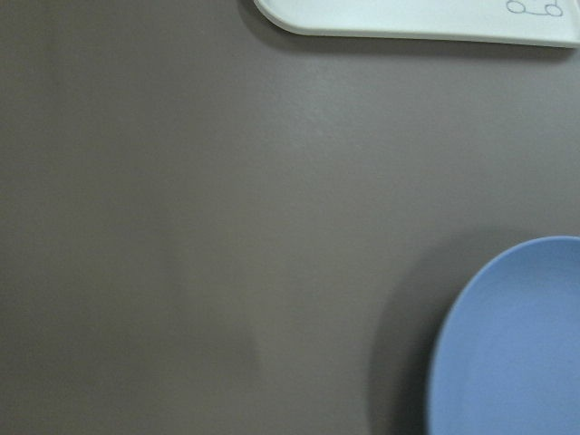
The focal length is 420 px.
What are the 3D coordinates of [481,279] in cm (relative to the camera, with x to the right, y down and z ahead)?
(11.2, 3.5, 24.7)

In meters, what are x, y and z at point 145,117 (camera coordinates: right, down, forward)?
(-0.081, -0.057, 0.235)

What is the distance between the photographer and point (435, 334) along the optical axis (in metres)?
0.251

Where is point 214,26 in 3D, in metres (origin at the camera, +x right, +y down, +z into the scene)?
(-0.047, -0.120, 0.261)

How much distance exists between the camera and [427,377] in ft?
0.795

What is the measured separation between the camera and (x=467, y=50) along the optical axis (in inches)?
12.44

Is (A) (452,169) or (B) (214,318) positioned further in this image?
(A) (452,169)

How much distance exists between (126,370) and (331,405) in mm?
106

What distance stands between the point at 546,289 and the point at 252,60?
0.239m

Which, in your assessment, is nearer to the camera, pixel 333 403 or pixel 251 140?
pixel 333 403

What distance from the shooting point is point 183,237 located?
225 mm

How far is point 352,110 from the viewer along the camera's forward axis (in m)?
0.275

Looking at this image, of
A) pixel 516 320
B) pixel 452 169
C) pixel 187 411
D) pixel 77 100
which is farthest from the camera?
pixel 452 169

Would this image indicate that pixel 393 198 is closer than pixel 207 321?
No

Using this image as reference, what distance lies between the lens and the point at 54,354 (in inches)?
7.68

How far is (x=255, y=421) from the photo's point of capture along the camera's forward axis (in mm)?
212

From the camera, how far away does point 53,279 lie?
7.98 inches

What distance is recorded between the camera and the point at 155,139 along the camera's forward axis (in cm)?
23.4

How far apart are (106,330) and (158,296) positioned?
0.028 m

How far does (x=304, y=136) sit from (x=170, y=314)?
13.0cm

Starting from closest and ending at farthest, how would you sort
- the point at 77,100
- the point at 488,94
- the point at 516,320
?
the point at 77,100, the point at 516,320, the point at 488,94

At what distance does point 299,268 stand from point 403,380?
0.283ft

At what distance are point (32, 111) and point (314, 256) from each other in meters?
0.169
